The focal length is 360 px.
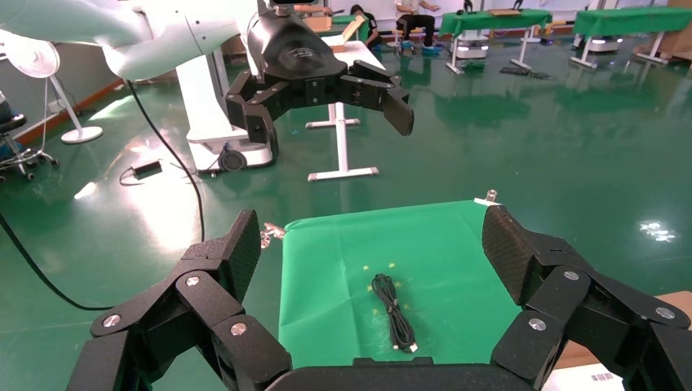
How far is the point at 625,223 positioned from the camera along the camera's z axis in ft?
6.08

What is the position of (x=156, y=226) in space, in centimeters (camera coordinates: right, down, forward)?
(-108.0, 15.5, 199.2)

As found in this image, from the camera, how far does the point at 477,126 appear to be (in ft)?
9.62

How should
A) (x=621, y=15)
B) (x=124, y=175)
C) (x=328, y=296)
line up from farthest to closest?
(x=621, y=15) → (x=124, y=175) → (x=328, y=296)

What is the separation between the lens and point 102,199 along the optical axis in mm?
2245

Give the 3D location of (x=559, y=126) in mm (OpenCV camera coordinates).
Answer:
(1716, -593, 2874)

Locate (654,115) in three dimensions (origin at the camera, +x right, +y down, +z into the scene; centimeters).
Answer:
(261.8, -72.3, 301.8)

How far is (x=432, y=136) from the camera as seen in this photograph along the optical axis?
2807mm

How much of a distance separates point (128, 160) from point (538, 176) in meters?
2.93

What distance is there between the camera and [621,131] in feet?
9.05

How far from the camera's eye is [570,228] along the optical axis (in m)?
1.83

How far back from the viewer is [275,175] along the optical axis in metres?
2.40

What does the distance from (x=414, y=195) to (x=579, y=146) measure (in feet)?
4.64

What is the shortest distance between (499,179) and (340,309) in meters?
1.81

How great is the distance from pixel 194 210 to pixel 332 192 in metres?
0.83

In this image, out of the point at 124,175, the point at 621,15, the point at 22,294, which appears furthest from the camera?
the point at 621,15

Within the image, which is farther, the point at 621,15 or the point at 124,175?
the point at 621,15

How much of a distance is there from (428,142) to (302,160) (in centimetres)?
96.4

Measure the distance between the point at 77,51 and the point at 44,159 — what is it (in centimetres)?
159.7

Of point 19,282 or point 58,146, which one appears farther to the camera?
point 58,146

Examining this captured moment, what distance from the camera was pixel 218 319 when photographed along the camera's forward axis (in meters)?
0.09

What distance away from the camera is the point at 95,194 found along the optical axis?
231.0 centimetres

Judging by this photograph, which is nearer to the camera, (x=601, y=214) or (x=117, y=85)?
(x=601, y=214)
